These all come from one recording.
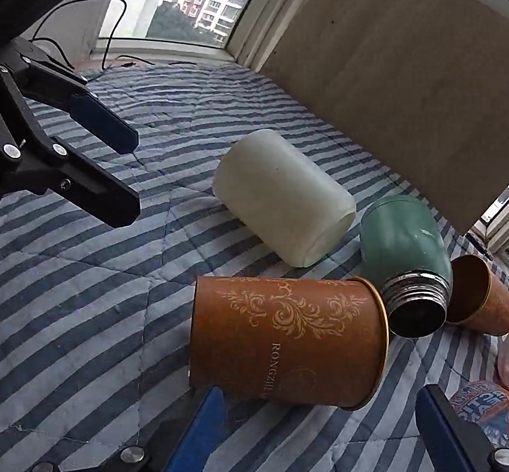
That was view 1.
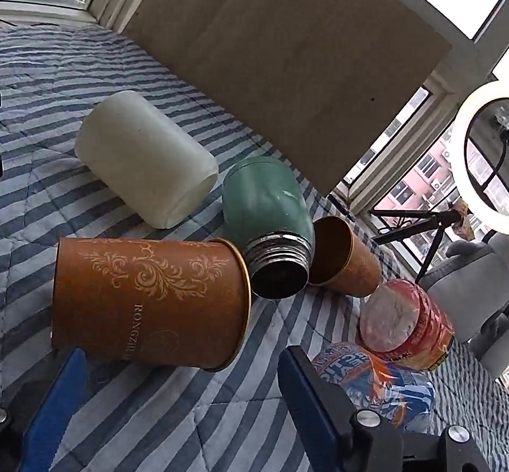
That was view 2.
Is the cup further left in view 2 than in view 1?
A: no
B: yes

B: yes

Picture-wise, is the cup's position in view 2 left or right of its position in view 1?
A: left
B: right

A: left

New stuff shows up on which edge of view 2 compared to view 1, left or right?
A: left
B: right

B: right

